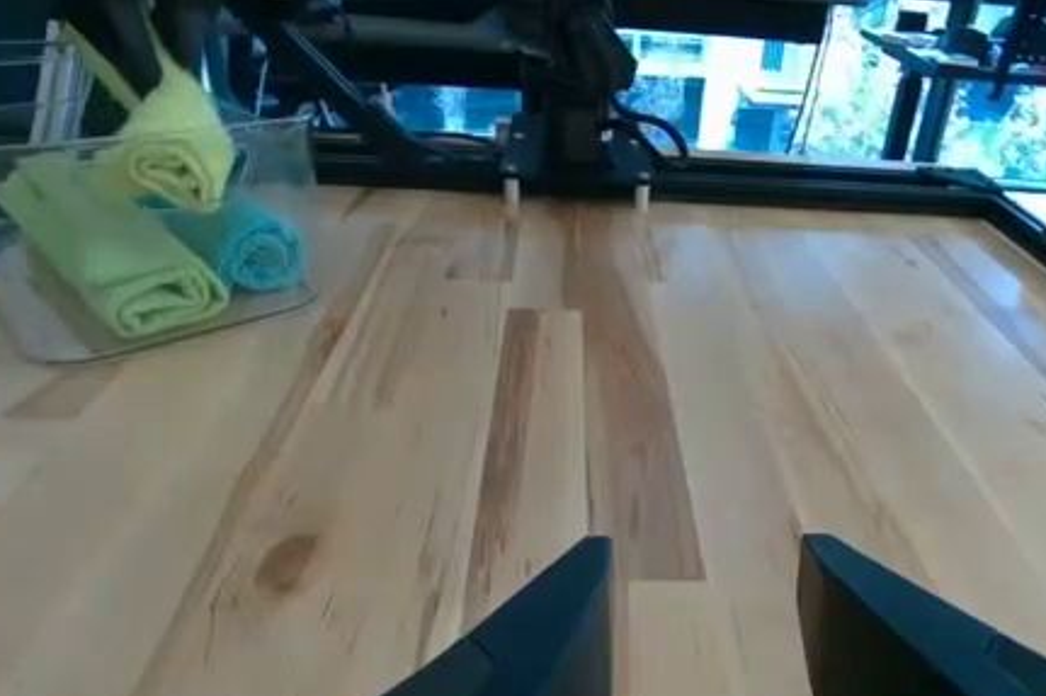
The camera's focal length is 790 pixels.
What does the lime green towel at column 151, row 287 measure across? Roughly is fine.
approximately 5 cm
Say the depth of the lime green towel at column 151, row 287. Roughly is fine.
approximately 39 cm
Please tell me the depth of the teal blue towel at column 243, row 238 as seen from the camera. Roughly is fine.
approximately 44 cm
